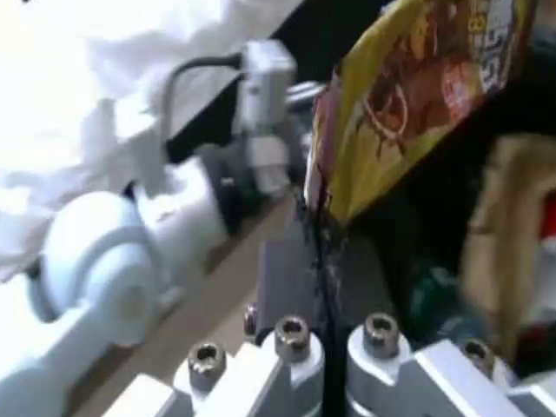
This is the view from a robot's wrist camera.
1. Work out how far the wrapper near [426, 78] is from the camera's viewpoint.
About 14 centimeters from the camera.
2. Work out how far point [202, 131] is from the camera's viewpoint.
About 80 centimeters from the camera.
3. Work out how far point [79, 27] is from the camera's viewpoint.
About 64 centimeters from the camera.
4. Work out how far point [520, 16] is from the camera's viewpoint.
About 16 centimeters from the camera.
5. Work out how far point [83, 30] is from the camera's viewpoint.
About 65 centimeters from the camera.
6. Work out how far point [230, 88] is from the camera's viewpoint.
About 80 centimeters from the camera.
